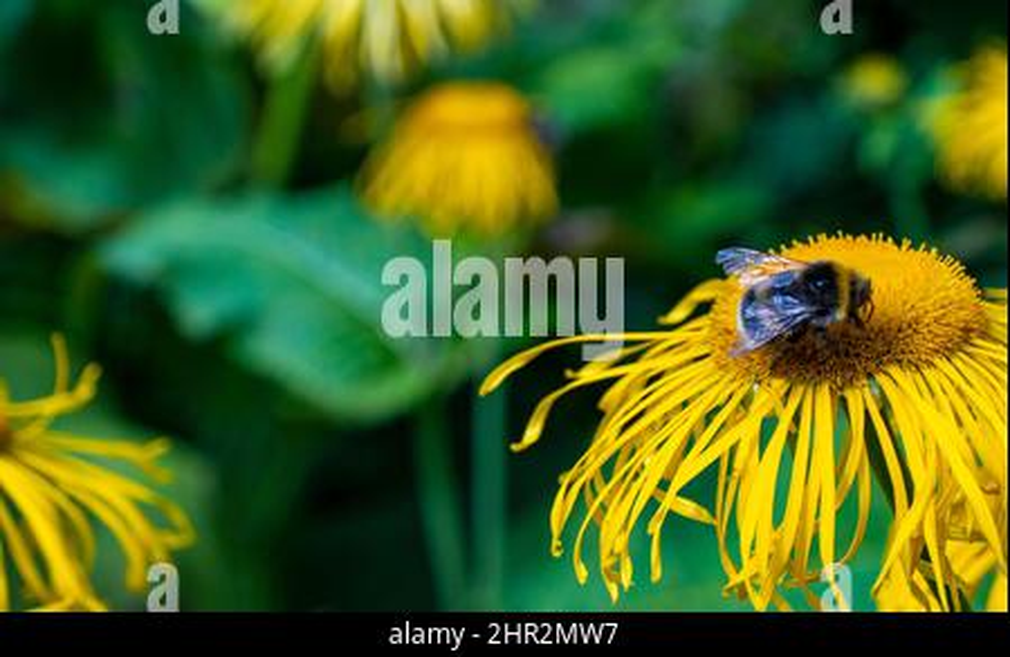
Q: Does the flower head at column 802, row 433 sit beyond the 8 in mark from the camera? Return a boolean.
A: True
Q: Does the spot at column 923, row 355 sit beyond the 20 in mark from the camera? Return a boolean.
A: False
Q: Does the flower center disc at column 892, row 330 sit beyond the 7 in mark from the camera? Return a boolean.
A: True
Q: Does the spot at column 694, row 371 sit beyond the 20 in mark from the camera? Return a boolean.
A: False
